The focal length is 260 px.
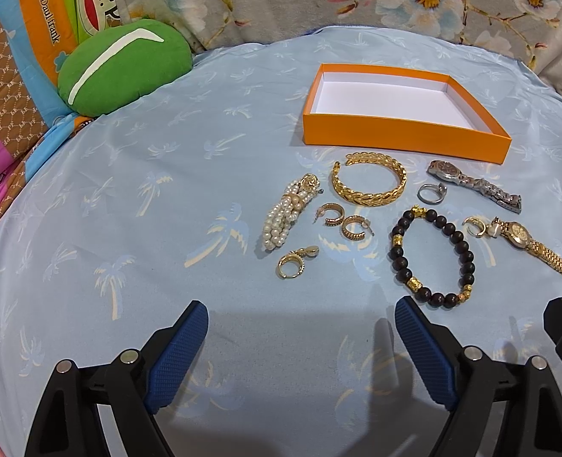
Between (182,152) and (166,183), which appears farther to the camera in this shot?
(182,152)

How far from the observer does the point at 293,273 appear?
148 millimetres

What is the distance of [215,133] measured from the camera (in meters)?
0.278

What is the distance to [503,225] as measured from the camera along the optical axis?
0.141 meters

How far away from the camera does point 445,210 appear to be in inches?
6.36

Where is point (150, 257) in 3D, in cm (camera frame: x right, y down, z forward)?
(-9.3, 2.1, 16.9)

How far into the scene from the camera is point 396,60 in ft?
1.332

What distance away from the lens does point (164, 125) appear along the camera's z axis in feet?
1.076

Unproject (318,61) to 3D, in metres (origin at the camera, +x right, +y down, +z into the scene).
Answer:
(0.068, -0.329, 0.437)

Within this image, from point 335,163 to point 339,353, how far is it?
0.139 m

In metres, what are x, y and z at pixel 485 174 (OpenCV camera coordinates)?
(0.185, -0.050, 0.182)

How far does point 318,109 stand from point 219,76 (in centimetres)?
28.4

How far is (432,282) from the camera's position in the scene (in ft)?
0.423

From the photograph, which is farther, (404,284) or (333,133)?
(333,133)

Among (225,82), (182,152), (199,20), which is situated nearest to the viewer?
(182,152)

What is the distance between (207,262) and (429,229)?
0.145 meters

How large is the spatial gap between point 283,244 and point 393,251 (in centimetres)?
6.7

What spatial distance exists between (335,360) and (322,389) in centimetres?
1.5

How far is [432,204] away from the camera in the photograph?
16.6 centimetres

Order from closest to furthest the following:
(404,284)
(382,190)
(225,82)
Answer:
(404,284), (382,190), (225,82)

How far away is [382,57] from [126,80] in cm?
55.9

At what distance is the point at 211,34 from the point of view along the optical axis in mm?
535

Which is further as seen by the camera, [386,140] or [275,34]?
[275,34]
